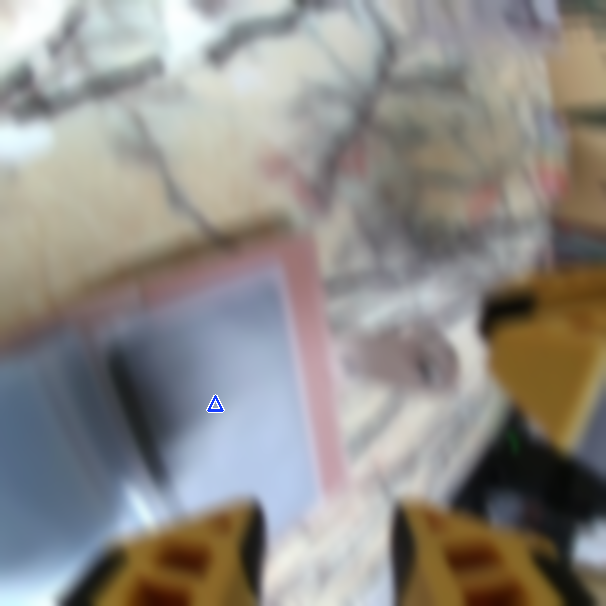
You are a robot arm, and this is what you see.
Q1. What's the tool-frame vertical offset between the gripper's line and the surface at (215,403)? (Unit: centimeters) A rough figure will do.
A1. up: 1

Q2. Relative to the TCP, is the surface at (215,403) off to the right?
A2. No.

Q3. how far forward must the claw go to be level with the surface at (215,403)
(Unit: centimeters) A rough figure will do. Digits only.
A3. 3

